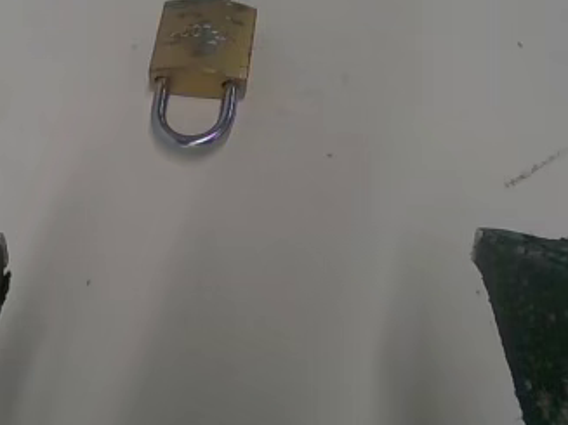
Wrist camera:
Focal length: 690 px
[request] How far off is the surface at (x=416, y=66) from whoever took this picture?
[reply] 0.178 m
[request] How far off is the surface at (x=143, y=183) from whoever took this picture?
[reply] 0.159 m
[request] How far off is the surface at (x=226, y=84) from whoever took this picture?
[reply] 0.164 m
